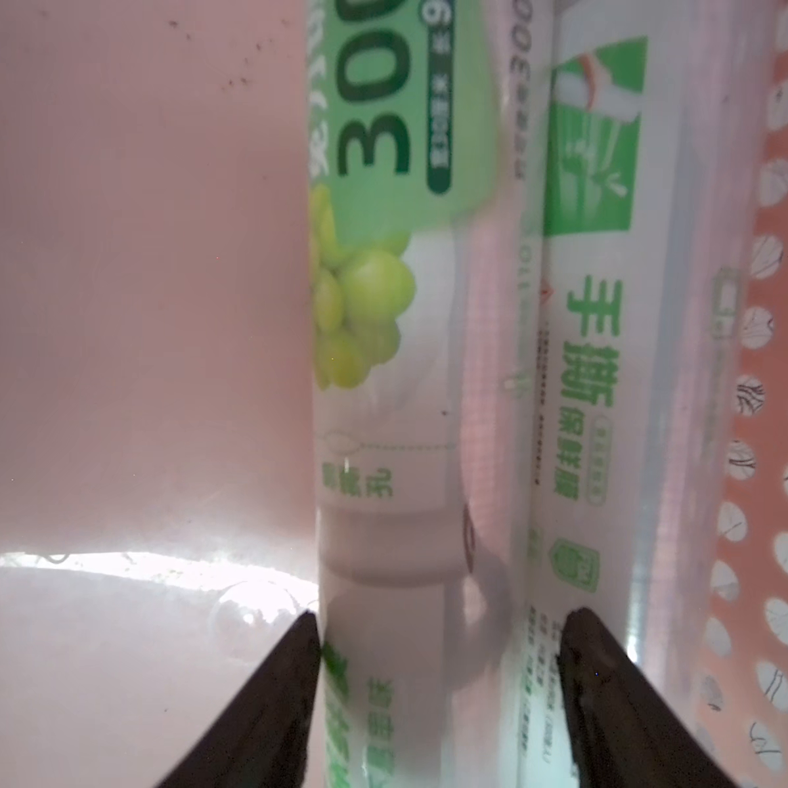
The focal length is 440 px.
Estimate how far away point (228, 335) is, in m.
0.113
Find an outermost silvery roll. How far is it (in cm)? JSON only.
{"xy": [429, 75], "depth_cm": 6.8}
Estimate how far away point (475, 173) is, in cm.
7.2
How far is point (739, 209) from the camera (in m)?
0.086
